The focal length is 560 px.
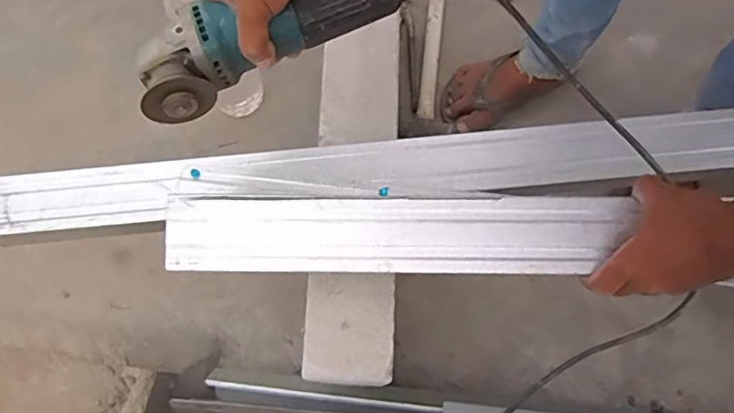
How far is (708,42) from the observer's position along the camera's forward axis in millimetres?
963

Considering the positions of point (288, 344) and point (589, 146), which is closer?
point (589, 146)

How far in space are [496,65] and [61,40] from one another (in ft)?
2.414

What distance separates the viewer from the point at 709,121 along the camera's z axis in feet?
2.204

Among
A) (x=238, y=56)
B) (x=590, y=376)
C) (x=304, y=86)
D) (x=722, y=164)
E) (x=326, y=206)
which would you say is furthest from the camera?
(x=304, y=86)

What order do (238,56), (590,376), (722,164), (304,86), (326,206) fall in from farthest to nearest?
(304,86) > (590,376) > (722,164) > (326,206) > (238,56)

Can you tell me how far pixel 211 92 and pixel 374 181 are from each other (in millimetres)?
209

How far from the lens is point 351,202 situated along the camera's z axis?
21.71 inches

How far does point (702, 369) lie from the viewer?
793 millimetres

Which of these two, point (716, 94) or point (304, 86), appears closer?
point (716, 94)

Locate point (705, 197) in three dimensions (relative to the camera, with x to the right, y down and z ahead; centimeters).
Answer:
(28.0, -0.7, 47.0)

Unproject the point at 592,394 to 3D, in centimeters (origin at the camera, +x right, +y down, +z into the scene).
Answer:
(31.3, 26.0, 78.0)

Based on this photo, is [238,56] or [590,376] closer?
[238,56]

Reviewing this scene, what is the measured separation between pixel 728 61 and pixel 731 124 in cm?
10.8

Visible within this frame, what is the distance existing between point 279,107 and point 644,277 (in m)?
0.648

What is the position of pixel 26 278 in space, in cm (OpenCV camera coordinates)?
(-51.5, 10.8, 83.4)

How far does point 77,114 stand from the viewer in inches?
36.07

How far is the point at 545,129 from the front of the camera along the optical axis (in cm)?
66.7

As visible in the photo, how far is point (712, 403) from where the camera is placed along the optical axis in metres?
0.777

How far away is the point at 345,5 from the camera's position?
1.624 ft

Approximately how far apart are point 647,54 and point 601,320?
0.473 meters

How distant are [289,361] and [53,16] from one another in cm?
72.8

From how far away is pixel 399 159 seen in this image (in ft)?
2.133
